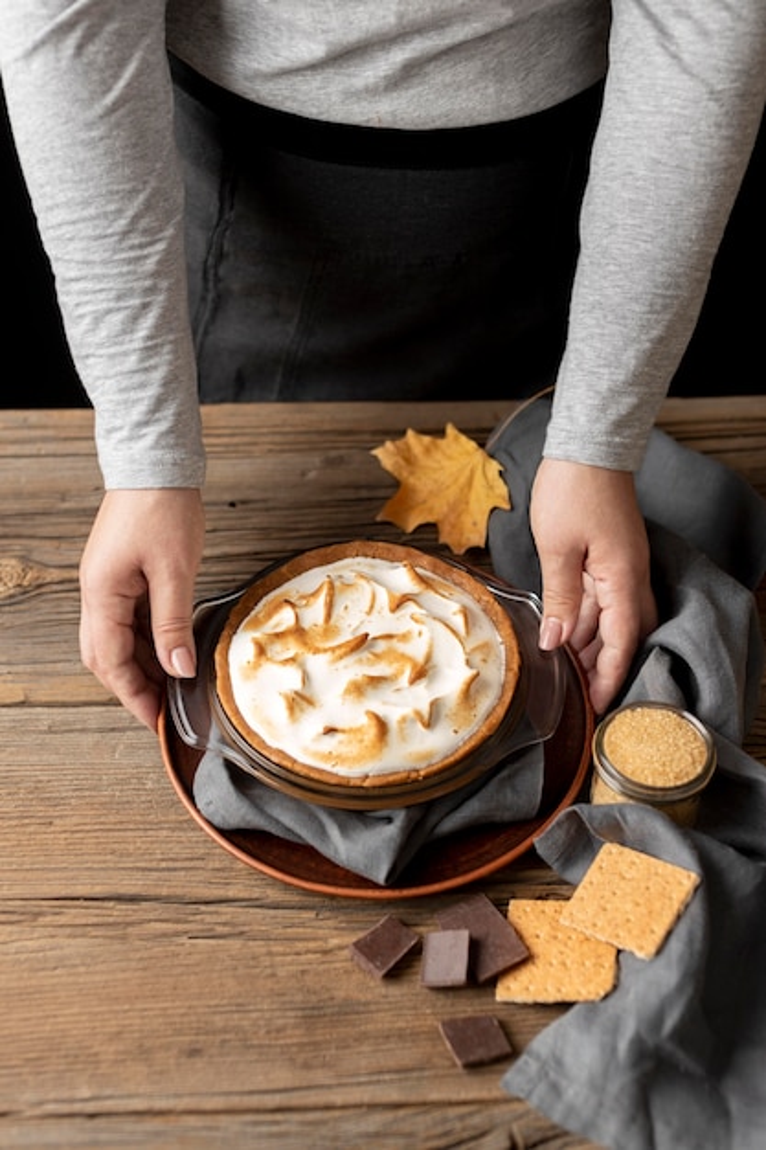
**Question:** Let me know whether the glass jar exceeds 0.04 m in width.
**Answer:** yes

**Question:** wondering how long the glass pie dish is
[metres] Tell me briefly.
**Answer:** Looks like 0.26 m.

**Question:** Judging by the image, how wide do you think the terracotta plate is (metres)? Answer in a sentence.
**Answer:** My estimate is 0.24 m.

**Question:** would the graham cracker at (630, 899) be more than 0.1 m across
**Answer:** no

